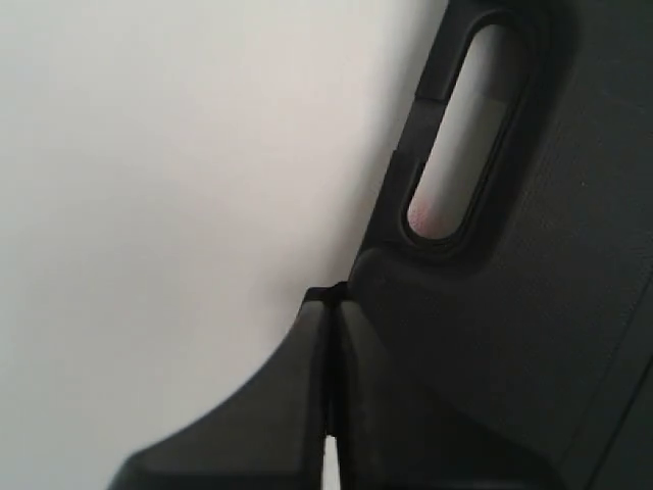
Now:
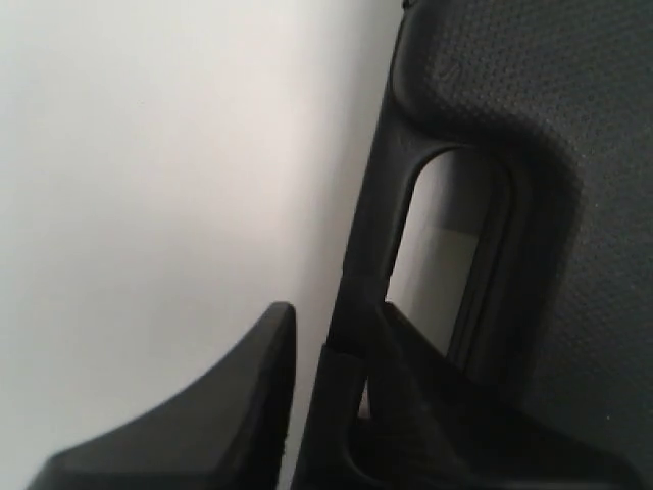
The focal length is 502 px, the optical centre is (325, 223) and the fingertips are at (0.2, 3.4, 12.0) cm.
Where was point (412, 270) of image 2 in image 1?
[457, 129]
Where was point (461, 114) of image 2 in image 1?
out of view
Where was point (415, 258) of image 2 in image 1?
[461, 120]
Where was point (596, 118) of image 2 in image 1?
out of view
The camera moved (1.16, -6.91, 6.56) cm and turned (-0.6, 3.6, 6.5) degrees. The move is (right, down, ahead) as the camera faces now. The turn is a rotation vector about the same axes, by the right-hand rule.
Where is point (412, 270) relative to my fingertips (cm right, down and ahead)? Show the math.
In image 1: (457, 129)
Lens distortion: small
With the camera's turn undone = (457, 129) rotated by (0.6, -3.6, -6.5) degrees = (413, 112)
Parallax in y = 112 - 270 = -158 px
Pixels from centre = 112 - 223 = -111 px
Depth = (focal length × move down - pixels from centre × move ahead) / parallax = (502 × (-6.91) - (-111) × 6.56) / (-158) = (-3468.82 - (-728.16)) / (-158) = -2740.66 / (-158) = 17.3 cm
Right of the camera = (x - centre x) × depth / focal length = (412 - 325) × 17.3 / 502 = 3.0 cm
Down from the camera = (y - centre y) × depth / focal length = (270 - 223) × 17.3 / 502 = 1.6 cm
From the fingertips = (right, down, depth) - fingertips = (3.0, 1.6, 17.3) - (0.2, 3.4, 12.0) = (2.8, -1.8, 5.3) cm
Between the fingers? no
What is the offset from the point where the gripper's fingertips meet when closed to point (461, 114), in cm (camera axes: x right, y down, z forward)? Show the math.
In image 1: out of view, so can't triangulate
Depth by eye ≈ 10.6 cm
Right of the camera = (x - centre x) × depth / focal length = (461 - 325) × 10.6 / 502 = 2.9 cm
Down from the camera = (y - centre y) × depth / focal length = (114 - 223) × 10.6 / 502 = -2.3 cm
From the fingertips = (right, down, depth) - fingertips = (2.9, -2.3, 10.6) - (0.2, 3.4, 12.0) = (2.7, -5.7, -1.4) cm
Between the fingers? no
